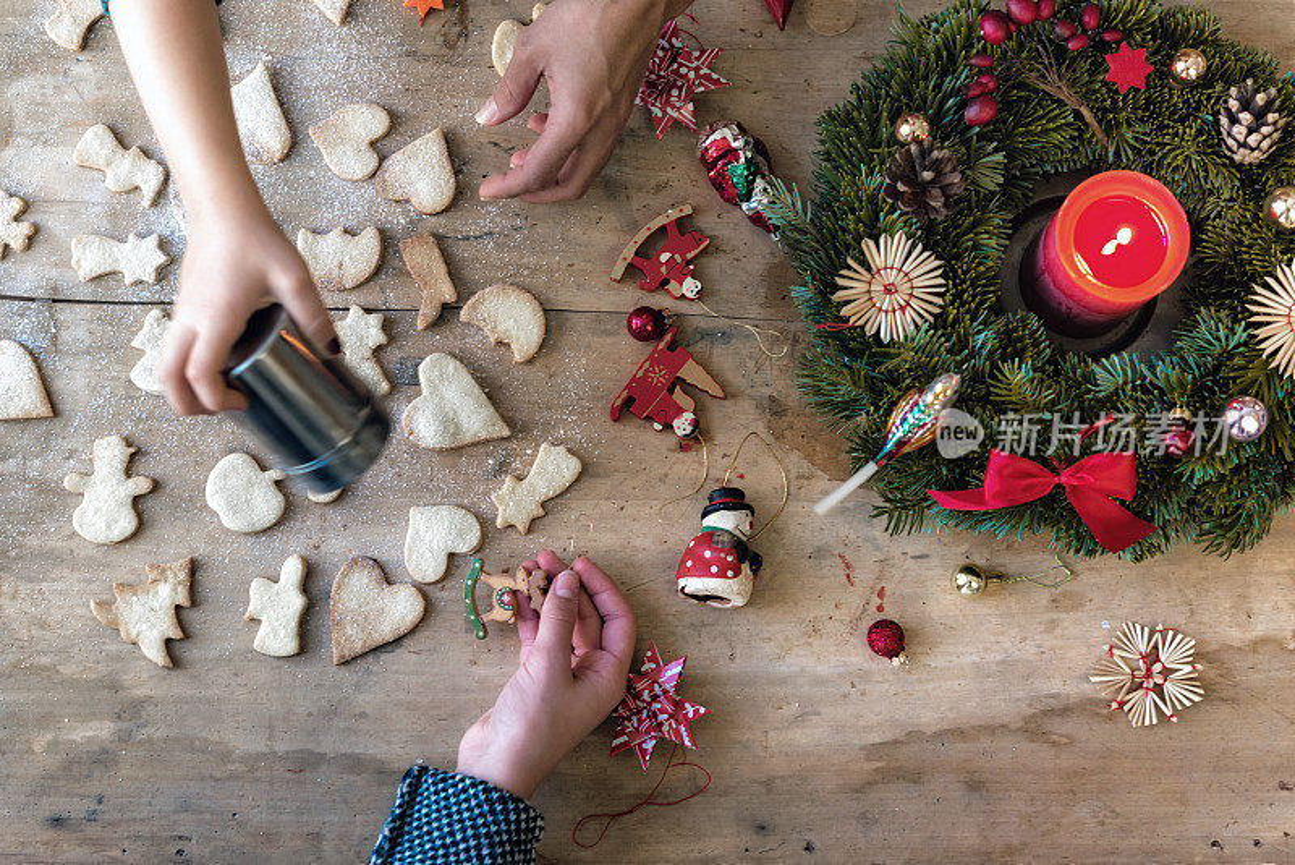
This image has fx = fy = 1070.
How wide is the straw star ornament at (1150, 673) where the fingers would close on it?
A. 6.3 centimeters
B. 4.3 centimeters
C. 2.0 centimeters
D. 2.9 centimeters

A.

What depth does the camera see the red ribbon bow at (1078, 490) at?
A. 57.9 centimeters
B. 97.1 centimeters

A.

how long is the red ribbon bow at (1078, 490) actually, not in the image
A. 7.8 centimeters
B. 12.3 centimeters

B.

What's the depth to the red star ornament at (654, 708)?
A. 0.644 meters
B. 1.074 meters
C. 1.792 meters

A.

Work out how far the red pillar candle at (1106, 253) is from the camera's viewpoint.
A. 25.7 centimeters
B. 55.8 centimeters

B.

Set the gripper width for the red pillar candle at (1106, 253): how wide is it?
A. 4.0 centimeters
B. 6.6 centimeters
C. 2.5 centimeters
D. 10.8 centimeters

B.

